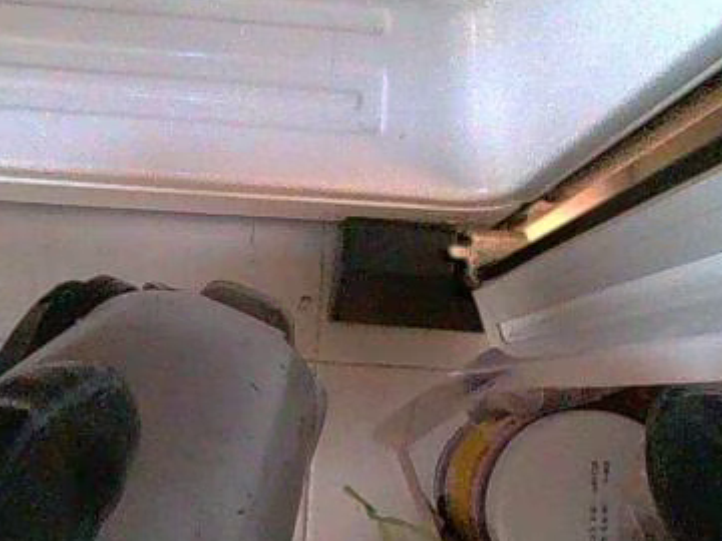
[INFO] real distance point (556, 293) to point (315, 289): 20.7cm
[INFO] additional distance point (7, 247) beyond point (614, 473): 18.4cm
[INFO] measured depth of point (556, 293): 38.8cm
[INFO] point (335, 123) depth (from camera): 46.5cm
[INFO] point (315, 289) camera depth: 55.5cm
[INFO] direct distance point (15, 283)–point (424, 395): 28.8cm
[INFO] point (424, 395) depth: 56.5cm
